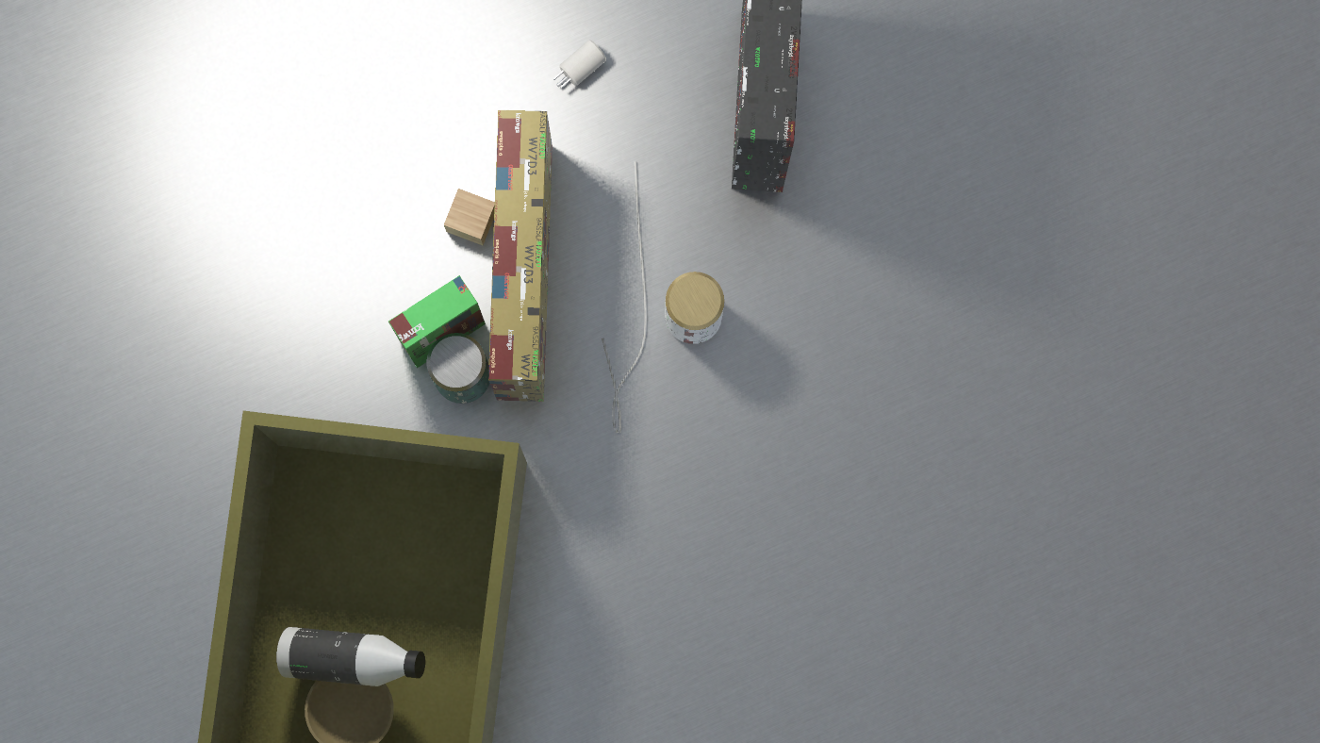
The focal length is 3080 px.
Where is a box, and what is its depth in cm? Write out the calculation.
Pixel: (437, 319)
Edge pixels: (402, 345), (474, 298)
Span in pixels = sqrt((474 - 402)**2 + (345 - 298)**2) = 86 px
True span ~ 9.5 cm
Depth = focal length * true span / span in pixels = 3080 * 9.5 / 86 = 340.2 cm
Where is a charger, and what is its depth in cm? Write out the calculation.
Pixel: (581, 64)
Edge pixels: (557, 84), (599, 48)
Span in pixels = sqrt((599 - 557)**2 + (84 - 48)**2) = 55 px
True span ~ 6.5 cm
Depth = focal length * true span / span in pixels = 3080 * 6.5 / 55 = 364.0 cm
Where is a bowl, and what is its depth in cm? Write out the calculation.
Pixel: (348, 712)
Edge pixels: (305, 711), (393, 711)
Span in pixels = 393 - 305 = 88 px
True span ~ 9.9 cm
Depth = focal length * true span / span in pixels = 3080 * 9.9 / 88 = 346.5 cm
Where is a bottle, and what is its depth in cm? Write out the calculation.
Pixel: (345, 657)
Edge pixels: (278, 651), (424, 665)
Span in pixels = sqrt((424 - 278)**2 + (665 - 651)**2) = 147 px
True span ~ 16.9 cm
Depth = focal length * true span / span in pixels = 3080 * 16.9 / 147 = 354.1 cm
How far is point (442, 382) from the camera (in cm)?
342.6
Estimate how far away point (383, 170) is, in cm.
358.0
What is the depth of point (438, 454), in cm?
341.6
